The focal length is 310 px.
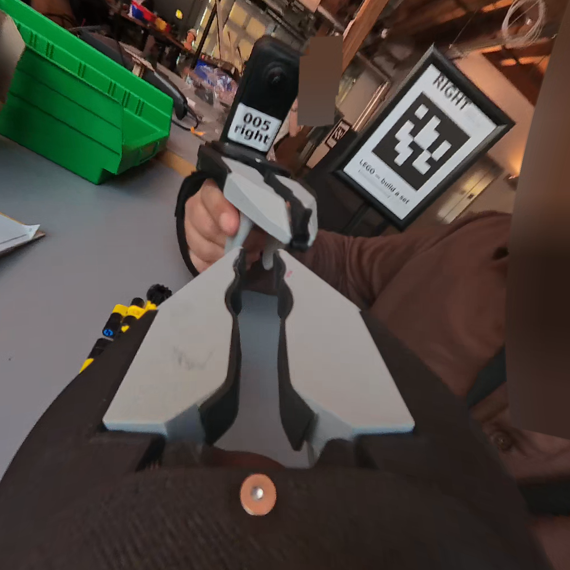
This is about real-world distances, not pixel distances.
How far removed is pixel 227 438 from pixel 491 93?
5.996 meters

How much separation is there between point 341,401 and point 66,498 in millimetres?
55

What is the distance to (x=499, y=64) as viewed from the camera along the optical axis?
15.057 ft

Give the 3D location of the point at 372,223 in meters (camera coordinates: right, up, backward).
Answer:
(0.301, 0.213, -1.093)

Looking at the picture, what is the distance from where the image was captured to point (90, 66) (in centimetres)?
43.3

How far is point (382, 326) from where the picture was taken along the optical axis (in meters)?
0.092

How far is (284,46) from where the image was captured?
0.222m

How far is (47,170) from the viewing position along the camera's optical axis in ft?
1.028

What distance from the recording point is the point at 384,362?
0.263ft

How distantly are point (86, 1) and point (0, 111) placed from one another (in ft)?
12.703

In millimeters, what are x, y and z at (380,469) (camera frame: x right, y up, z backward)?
(17, -34, -59)

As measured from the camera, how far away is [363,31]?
3.114 m

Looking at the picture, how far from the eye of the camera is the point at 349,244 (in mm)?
451

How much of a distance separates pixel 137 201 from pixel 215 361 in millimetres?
366

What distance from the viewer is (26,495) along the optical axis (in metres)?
0.050

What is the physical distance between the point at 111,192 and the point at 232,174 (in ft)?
0.833

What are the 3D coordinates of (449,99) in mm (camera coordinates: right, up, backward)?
(349, 398, -683)

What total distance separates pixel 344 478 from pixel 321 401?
0.059 feet
